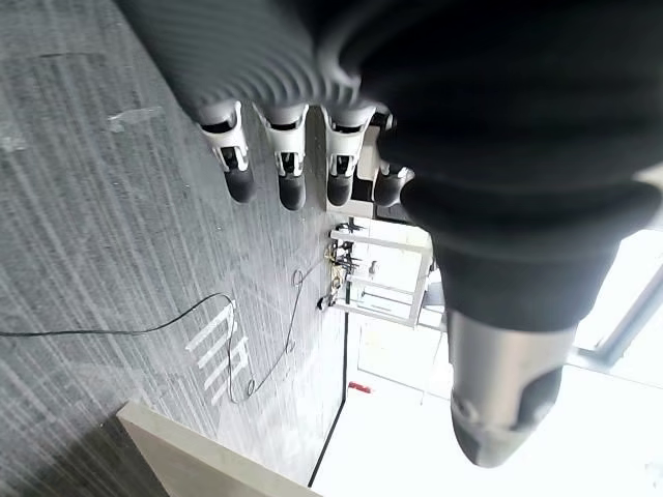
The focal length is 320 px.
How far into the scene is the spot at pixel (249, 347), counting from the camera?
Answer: Around 151.2 cm
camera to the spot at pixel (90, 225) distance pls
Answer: Around 72.9 cm
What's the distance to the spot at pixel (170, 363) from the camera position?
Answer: Around 105.9 cm
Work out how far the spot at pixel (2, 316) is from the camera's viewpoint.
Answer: Around 60.9 cm
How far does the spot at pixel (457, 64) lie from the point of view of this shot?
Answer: Around 4.9 cm
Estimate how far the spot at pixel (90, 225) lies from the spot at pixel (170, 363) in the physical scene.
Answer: Around 52.6 cm
